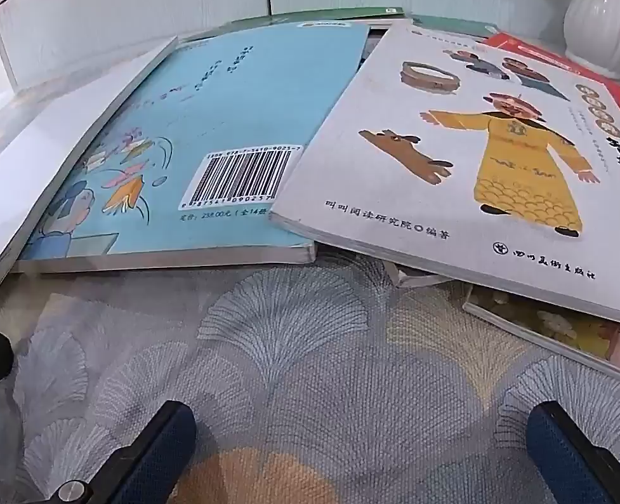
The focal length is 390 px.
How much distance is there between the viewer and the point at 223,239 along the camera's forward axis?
113mm

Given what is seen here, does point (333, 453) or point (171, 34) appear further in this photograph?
point (171, 34)

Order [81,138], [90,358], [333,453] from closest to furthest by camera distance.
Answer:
[333,453] → [90,358] → [81,138]

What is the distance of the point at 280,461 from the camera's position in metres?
0.084

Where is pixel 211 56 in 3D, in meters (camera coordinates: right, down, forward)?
(-0.065, -0.125, 0.222)

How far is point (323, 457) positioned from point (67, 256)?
0.112 m

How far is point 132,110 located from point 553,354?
8.79 inches

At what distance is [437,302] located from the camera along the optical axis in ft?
0.358

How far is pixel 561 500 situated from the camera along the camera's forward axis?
0.057m

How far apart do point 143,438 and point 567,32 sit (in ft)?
1.605

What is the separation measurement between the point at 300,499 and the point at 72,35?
638 millimetres

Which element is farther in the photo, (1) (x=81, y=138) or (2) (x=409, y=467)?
(1) (x=81, y=138)

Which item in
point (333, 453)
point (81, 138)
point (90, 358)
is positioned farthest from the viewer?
point (81, 138)

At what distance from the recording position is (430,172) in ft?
0.395

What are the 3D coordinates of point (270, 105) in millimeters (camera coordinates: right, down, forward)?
(-18, -63, 161)

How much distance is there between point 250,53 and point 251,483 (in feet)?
0.716

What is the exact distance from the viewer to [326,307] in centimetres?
11.3

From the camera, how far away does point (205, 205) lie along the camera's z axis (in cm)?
12.4

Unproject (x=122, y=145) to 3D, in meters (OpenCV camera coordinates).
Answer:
(-0.090, -0.052, 0.167)

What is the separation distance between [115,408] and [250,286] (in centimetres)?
5.6

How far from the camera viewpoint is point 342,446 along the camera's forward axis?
8.5cm

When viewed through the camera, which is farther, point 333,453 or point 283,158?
point 283,158

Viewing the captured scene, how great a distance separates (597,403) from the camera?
80 mm
